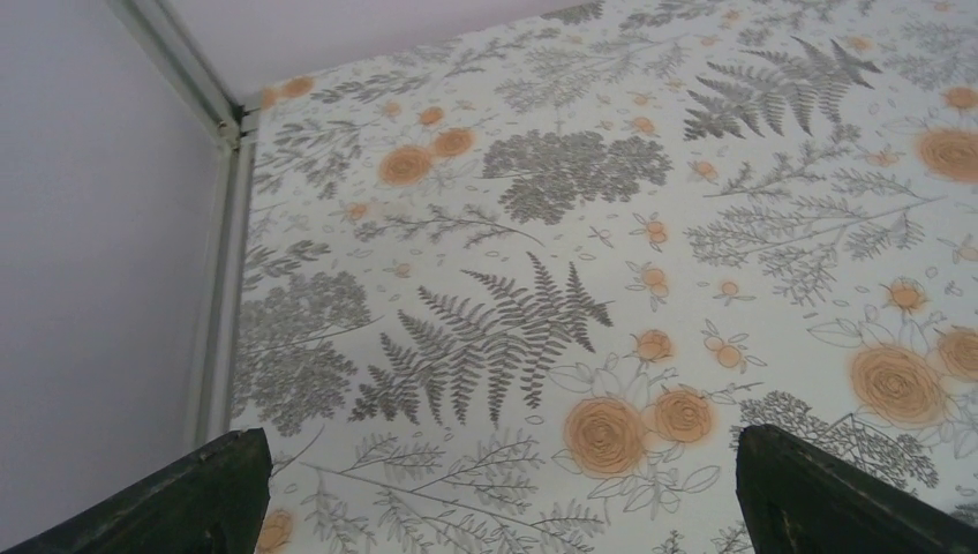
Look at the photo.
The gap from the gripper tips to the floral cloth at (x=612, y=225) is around 25cm.
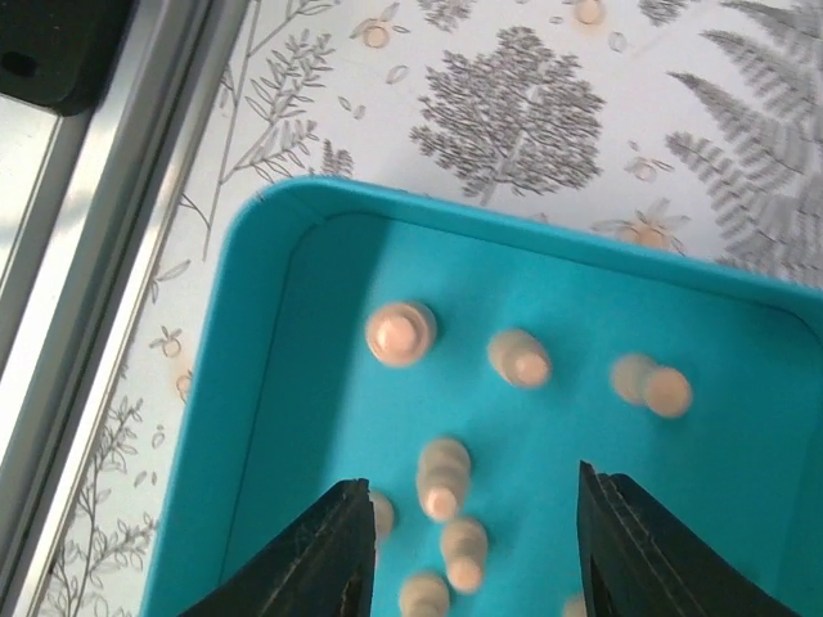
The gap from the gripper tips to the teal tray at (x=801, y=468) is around 14cm.
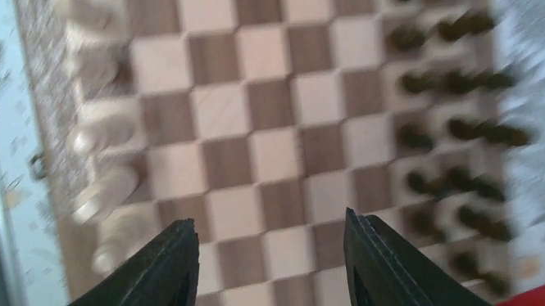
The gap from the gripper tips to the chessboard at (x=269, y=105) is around 12cm.
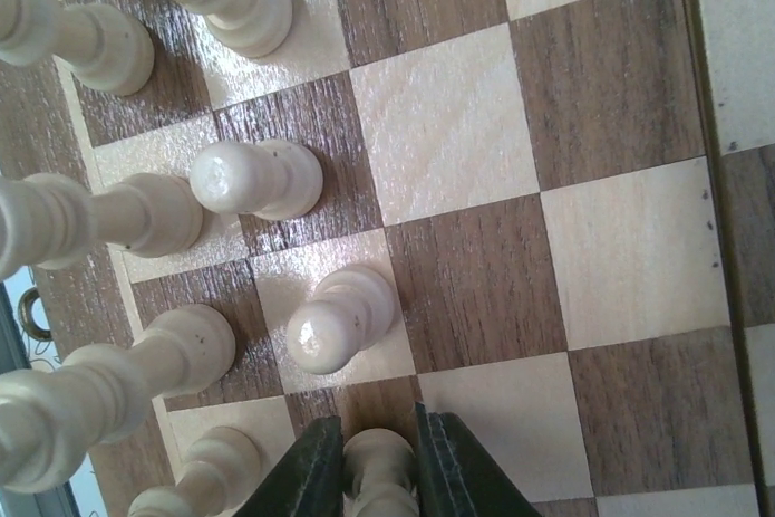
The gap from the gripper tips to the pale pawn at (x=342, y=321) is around 4cm.
